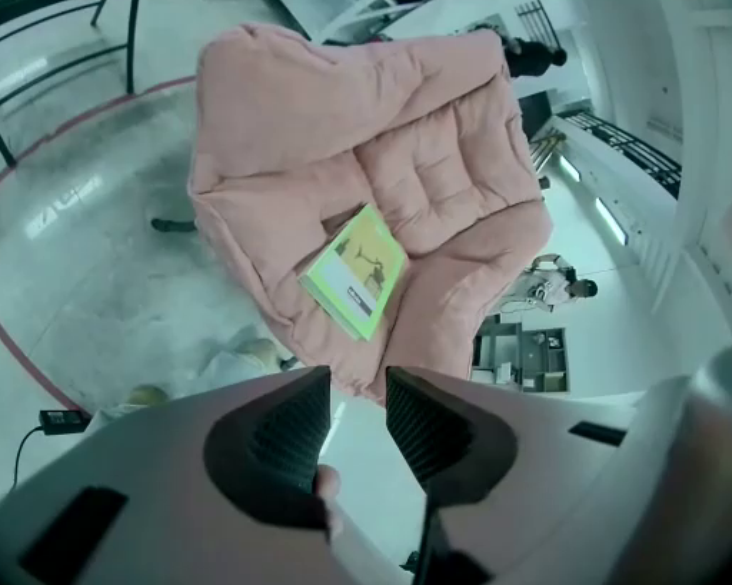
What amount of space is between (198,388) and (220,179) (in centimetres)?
59.1

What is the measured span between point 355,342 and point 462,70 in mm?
593

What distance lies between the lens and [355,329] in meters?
0.35

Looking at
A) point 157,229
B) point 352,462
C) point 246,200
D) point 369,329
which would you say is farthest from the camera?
point 352,462

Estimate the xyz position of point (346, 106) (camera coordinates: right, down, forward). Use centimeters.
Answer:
(-2.1, -21.8, 19.9)

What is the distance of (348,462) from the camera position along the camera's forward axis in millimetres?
724

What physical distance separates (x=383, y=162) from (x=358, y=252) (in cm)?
23.7

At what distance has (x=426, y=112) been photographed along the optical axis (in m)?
0.39

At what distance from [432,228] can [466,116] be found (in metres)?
0.30

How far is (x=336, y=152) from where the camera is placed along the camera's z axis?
32.3cm

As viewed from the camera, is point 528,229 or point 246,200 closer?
point 246,200

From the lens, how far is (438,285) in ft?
1.56

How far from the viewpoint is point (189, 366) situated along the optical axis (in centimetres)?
49.1

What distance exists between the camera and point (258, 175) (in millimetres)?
219

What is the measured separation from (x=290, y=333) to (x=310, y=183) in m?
0.23

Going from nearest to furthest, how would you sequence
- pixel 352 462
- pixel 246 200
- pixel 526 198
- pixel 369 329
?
1. pixel 246 200
2. pixel 369 329
3. pixel 526 198
4. pixel 352 462

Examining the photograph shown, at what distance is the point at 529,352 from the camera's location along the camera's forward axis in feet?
8.02

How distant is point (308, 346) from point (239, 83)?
332mm

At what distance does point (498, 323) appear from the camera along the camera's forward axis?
8.873ft

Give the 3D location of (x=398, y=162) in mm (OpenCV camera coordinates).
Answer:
(78, -301, 446)

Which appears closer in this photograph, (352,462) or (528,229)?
(528,229)

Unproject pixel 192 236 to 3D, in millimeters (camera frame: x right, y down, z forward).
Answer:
(-505, -148, 509)
